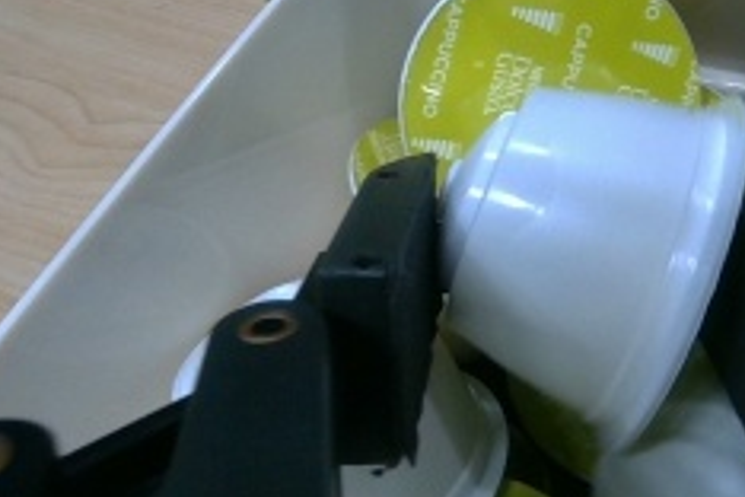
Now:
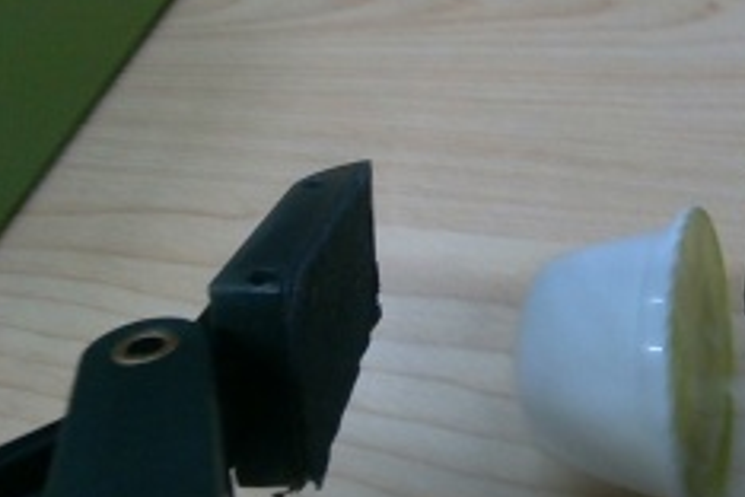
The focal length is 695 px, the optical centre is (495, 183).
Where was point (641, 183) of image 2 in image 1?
out of view
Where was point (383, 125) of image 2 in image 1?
out of view
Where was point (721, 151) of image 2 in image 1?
out of view
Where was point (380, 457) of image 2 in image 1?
out of view
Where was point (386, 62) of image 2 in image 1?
out of view
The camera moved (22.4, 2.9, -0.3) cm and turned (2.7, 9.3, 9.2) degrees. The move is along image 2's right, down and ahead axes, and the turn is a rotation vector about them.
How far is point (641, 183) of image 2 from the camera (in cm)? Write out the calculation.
Match in image 1: out of view, so can't triangulate
Depth ≈ 17.7 cm
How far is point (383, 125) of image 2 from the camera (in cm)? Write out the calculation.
Match in image 1: out of view, so can't triangulate
Depth ≈ 20.1 cm
